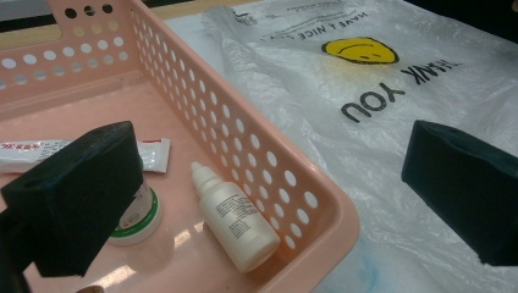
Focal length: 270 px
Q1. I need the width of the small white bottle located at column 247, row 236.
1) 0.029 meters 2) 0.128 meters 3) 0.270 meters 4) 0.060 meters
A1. 1) 0.029 meters

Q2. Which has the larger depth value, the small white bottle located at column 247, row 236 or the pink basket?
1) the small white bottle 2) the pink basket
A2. 2) the pink basket

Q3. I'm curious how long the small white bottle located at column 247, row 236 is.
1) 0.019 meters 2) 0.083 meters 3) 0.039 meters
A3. 2) 0.083 meters

